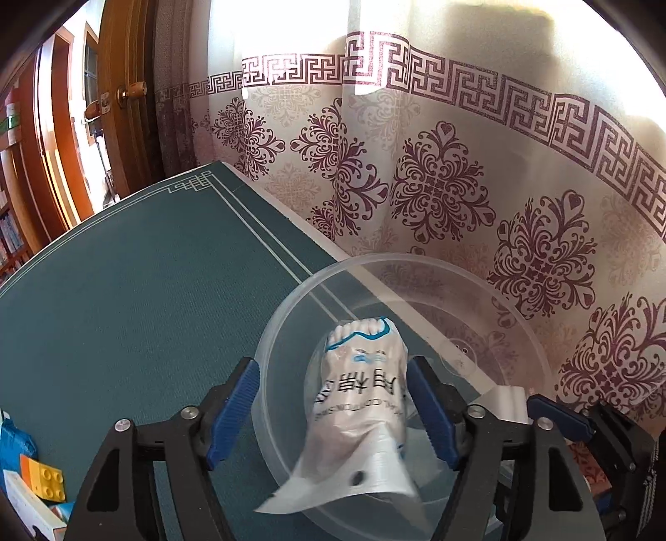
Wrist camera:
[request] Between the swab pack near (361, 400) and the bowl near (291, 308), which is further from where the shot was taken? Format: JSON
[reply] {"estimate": "bowl"}
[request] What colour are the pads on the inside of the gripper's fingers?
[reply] Blue.
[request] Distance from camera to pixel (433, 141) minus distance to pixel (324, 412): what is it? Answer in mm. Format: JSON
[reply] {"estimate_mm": 112}
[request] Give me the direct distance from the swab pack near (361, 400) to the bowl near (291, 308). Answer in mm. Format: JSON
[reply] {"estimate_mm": 90}
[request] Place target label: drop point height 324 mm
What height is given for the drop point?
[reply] The drop point height is given as 324 mm.
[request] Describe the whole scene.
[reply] A robot gripper with open fingers is over a dark green surface, where a clear plastic bowl has a packet of white-tipped swabs in or above it. Behind it hangs a pale curtain with purple-red floral patterns and a geometric border. A wooden door and some shelves are visible at the upper left, and a few colourful items sit at the lower left.
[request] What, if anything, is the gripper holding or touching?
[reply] Nothing clearly; its fingers are open around a packet.
